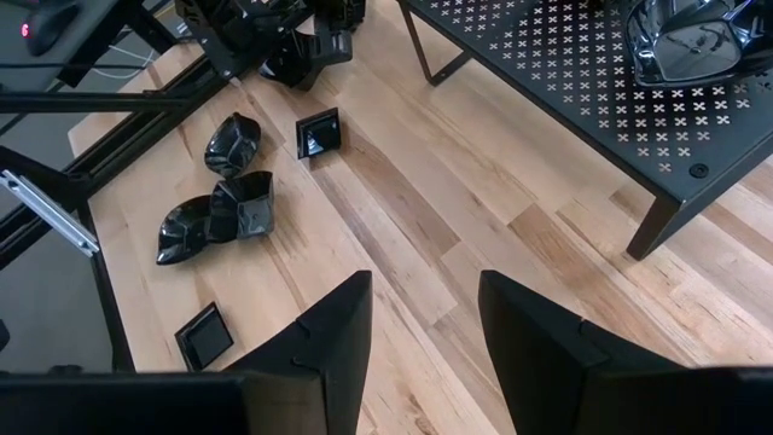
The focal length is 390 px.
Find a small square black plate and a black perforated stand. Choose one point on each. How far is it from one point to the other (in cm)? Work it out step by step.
Small square black plate: at (205, 340), depth ≈ 45.2 cm
Black perforated stand: at (683, 138), depth ≈ 24.9 cm
Offset in the image plane ≈ 44.8 cm
Depth offset = 45.2 - 24.9 = 20.3 cm
Distance = √(offset in the image plane² + depth offset²) = √(44.8² + 20.3²) = 49.2 cm
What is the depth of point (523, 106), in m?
0.447
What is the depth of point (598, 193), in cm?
38.6
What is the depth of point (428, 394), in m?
0.366
